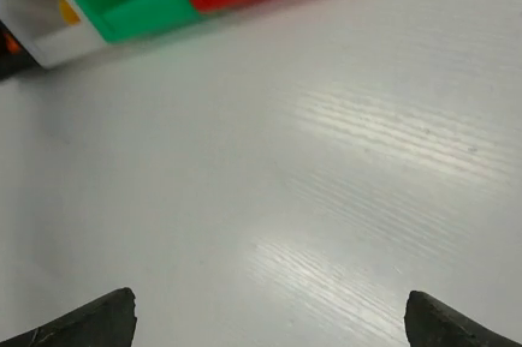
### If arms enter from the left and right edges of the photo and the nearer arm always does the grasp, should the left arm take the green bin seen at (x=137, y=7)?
Yes.

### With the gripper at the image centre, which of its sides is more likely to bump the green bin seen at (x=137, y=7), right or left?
Left.

